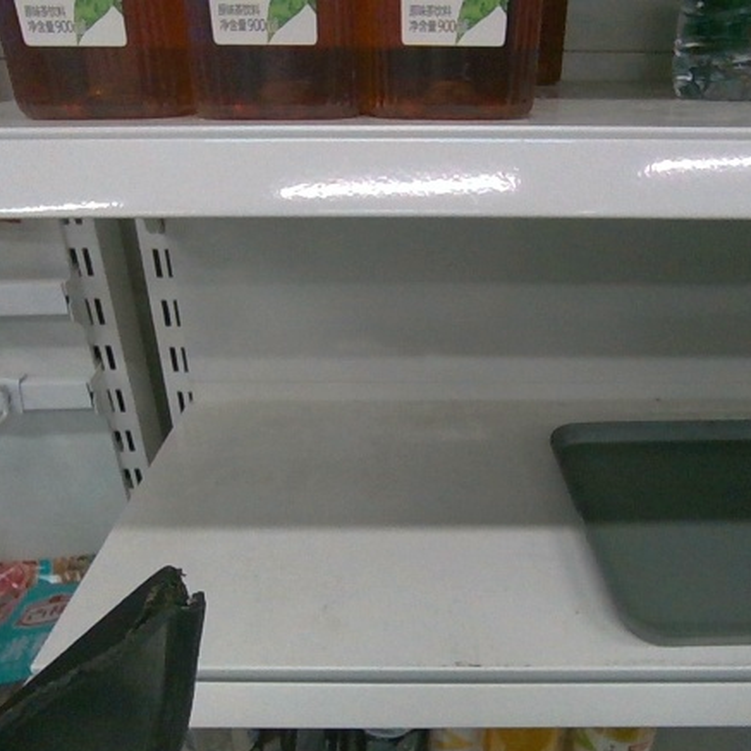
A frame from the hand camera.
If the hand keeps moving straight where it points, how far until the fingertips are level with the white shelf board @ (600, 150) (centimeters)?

18.8

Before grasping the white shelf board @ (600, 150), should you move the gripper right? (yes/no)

yes

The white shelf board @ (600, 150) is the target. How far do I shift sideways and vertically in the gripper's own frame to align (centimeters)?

right 5.9, up 2.8

